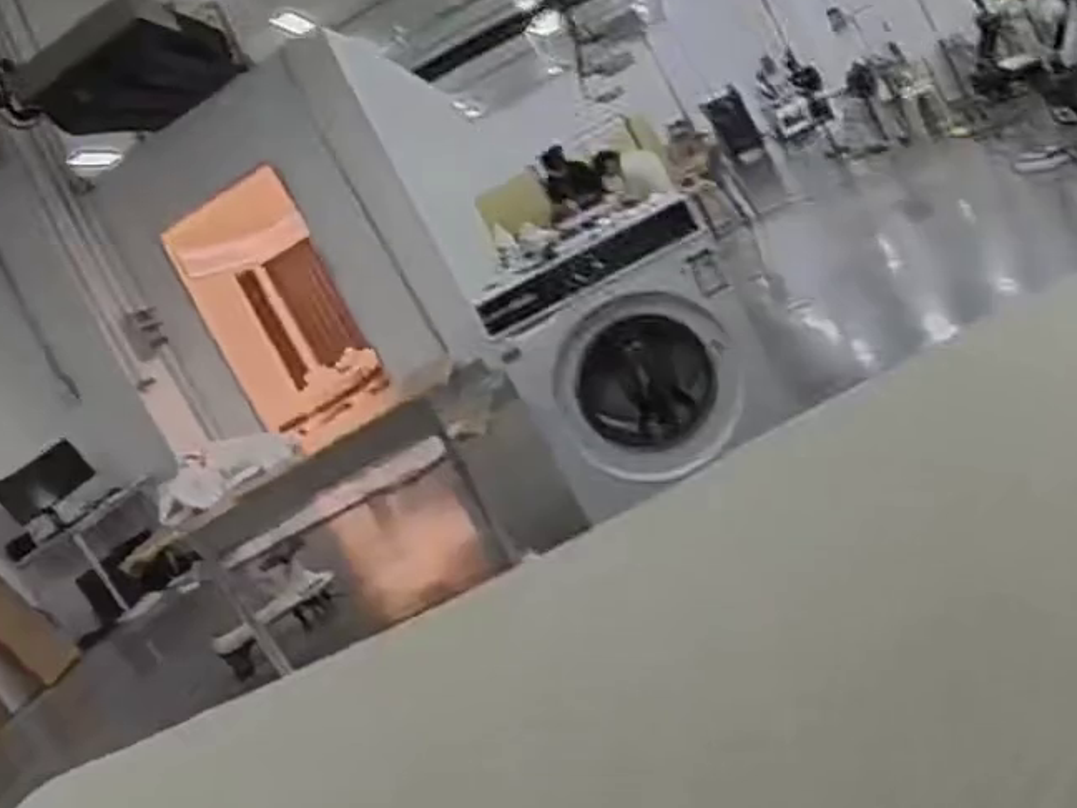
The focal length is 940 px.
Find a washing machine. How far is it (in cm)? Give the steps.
Pixel: (634, 354)
Edge pixels: (533, 416), (747, 295)
Span in pixels = √((747 − 533)² + (416 − 295)²) = 246 px
True span ≈ 61.5 cm
Distance = focal length × true span ÷ span in pixels = 940 × 61.5 ÷ 246 = 235.0 cm
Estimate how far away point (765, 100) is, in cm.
835.6
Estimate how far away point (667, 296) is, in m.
2.29
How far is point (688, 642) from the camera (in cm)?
84.9
